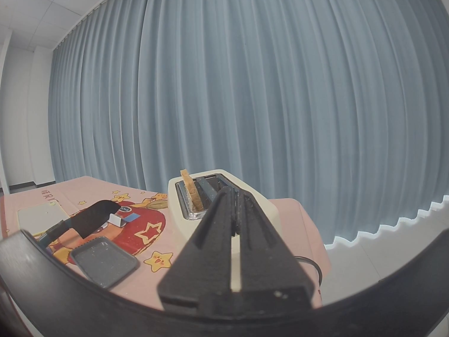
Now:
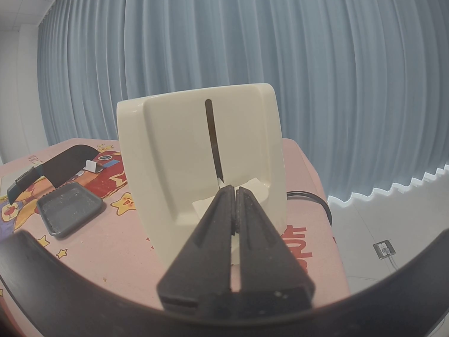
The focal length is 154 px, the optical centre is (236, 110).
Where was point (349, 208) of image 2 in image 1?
[355, 248]
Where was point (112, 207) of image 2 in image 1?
[145, 264]
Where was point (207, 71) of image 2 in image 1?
[217, 122]
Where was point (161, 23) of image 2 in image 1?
[173, 73]
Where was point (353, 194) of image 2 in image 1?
[359, 233]
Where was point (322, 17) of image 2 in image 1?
[323, 69]
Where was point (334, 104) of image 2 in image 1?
[338, 150]
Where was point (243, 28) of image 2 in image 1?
[250, 81]
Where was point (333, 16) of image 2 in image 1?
[334, 66]
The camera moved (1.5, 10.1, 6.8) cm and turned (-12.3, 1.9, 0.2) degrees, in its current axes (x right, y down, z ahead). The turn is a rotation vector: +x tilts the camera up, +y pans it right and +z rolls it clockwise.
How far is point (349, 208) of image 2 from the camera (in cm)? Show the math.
In image 1: (355, 248)
Lens distortion: too large to triangulate
Depth by eye ≈ 86.5 cm
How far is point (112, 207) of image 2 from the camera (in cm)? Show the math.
In image 1: (145, 264)
Lens distortion: too large to triangulate
Depth by eye ≈ 18.3 cm
